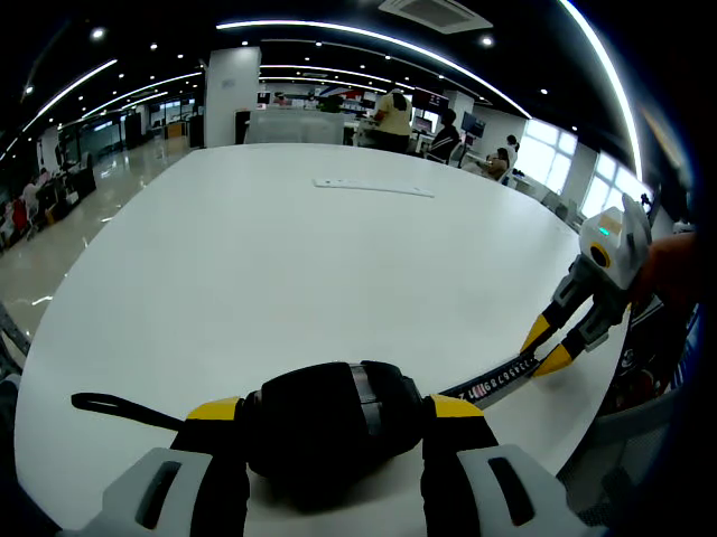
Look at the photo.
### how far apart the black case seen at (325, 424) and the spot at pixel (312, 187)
45.3 centimeters

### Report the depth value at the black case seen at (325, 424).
7.2 centimeters

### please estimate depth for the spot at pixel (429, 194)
55.4 centimeters

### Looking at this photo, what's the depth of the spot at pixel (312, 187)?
45.0 centimeters

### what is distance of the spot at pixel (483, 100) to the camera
402.4 centimeters

